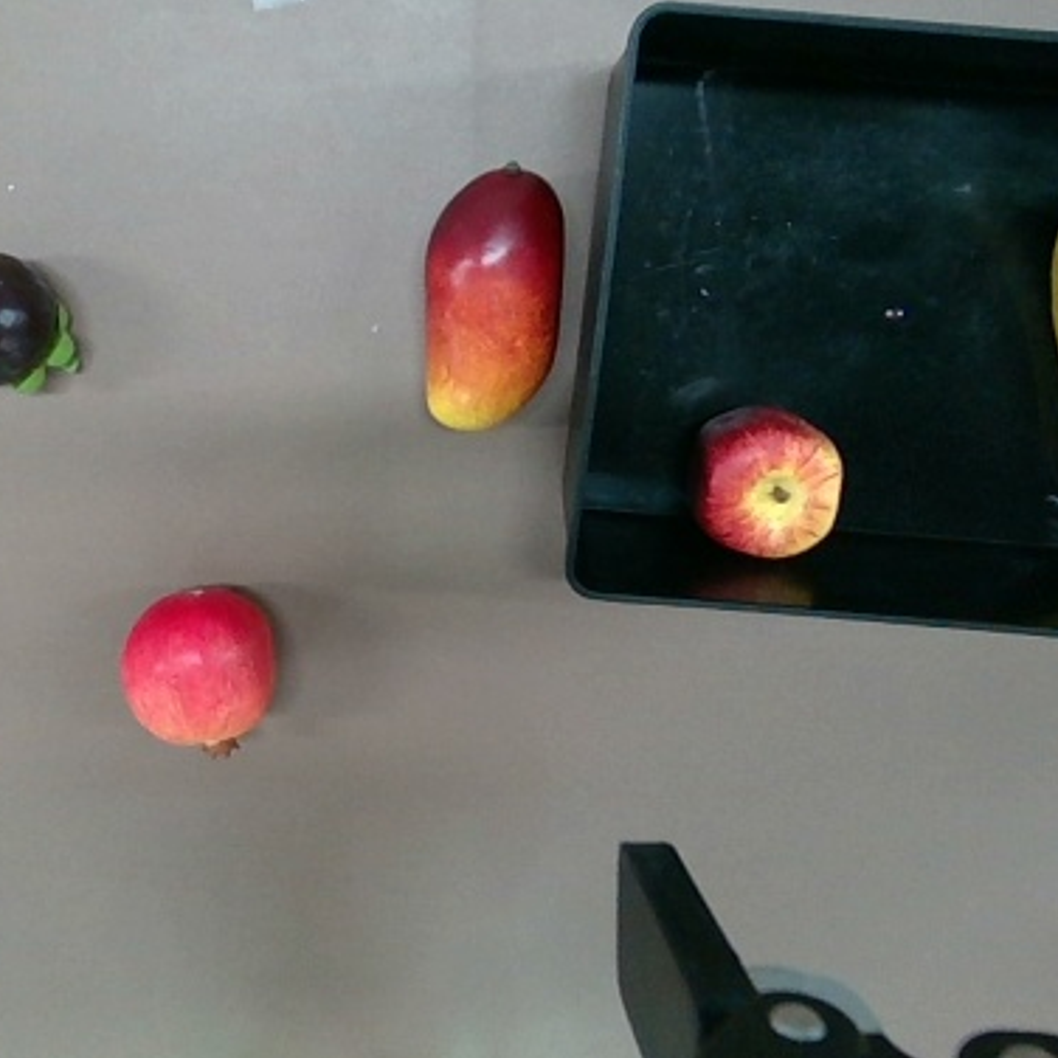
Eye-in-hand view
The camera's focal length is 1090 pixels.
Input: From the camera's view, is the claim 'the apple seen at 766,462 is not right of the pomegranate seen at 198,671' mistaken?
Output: yes
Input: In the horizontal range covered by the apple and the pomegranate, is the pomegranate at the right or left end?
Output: left
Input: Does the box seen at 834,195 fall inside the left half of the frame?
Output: no
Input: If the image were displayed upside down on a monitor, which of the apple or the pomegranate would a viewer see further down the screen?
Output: the apple
